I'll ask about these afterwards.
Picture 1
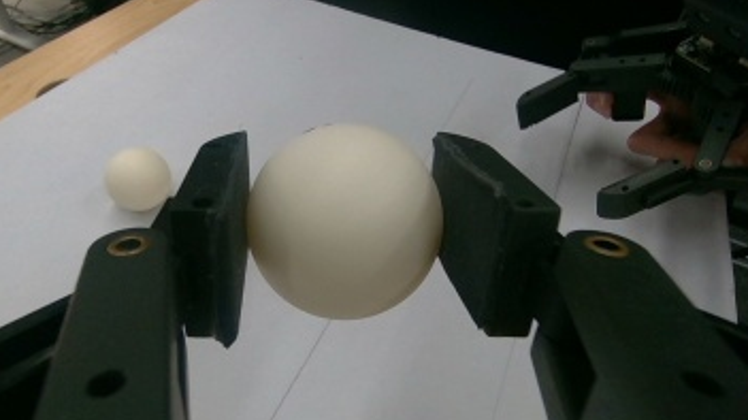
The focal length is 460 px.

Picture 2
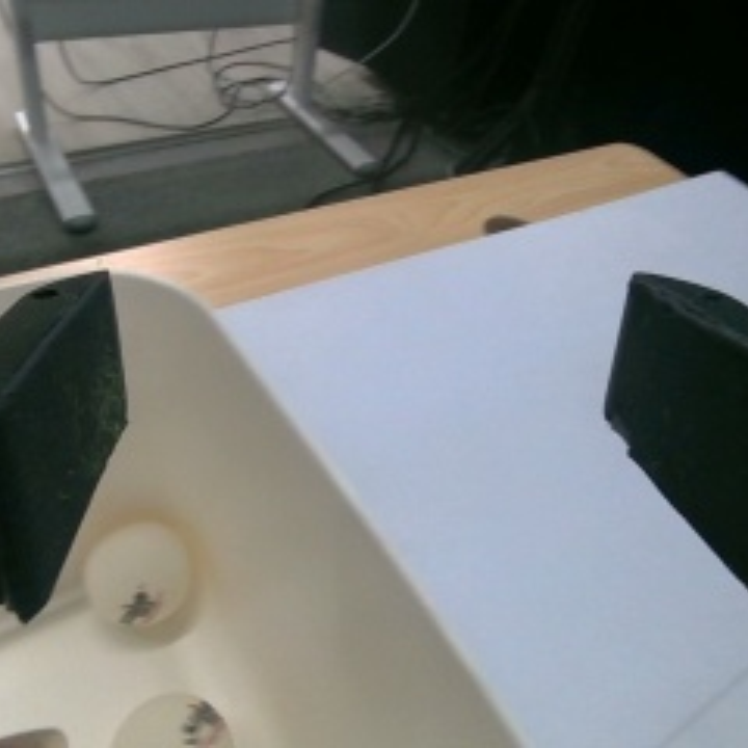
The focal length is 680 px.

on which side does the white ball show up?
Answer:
left
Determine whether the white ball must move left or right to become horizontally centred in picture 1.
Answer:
right
